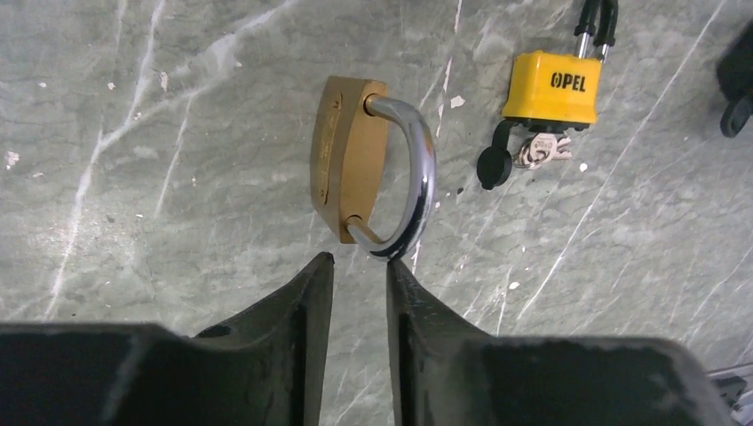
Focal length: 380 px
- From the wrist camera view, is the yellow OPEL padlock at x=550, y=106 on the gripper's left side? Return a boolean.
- false
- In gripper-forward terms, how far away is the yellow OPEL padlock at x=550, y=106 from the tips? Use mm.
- The yellow OPEL padlock at x=550, y=106: 92 mm.
